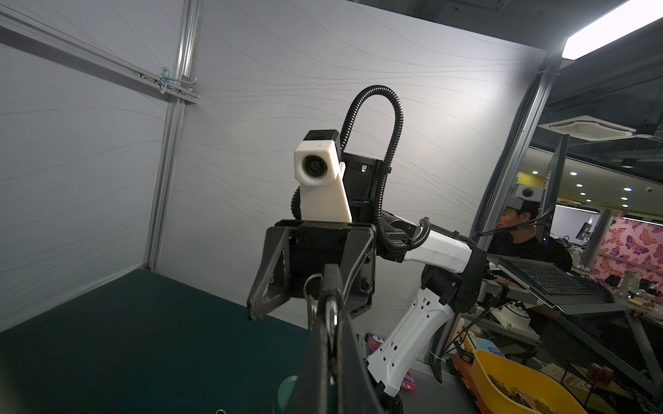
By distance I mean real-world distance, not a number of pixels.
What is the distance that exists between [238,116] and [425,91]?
1.891 ft

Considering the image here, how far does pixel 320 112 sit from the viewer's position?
2.354 feet

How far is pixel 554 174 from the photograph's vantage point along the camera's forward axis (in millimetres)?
496

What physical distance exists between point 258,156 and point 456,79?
625mm

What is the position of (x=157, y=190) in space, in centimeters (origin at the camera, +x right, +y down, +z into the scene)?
(-57.4, -2.3, 78.8)

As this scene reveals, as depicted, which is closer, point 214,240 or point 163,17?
point 163,17

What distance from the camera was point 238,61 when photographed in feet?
2.402

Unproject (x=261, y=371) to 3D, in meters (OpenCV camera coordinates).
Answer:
(-0.158, 0.393, 0.564)

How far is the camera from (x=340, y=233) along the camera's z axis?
0.210m

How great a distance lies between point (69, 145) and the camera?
516mm

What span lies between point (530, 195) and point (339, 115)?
0.562 meters

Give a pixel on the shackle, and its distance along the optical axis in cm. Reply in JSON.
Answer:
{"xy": [332, 311], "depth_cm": 9.3}

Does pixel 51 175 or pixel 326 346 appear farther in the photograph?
pixel 51 175

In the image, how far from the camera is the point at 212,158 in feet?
2.556

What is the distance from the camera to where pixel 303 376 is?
64 mm

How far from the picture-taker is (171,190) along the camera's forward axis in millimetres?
811

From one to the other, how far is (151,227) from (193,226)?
141mm

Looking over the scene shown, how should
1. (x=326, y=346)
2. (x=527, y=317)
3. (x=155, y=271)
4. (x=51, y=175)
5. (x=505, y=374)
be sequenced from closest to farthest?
1. (x=326, y=346)
2. (x=51, y=175)
3. (x=505, y=374)
4. (x=155, y=271)
5. (x=527, y=317)
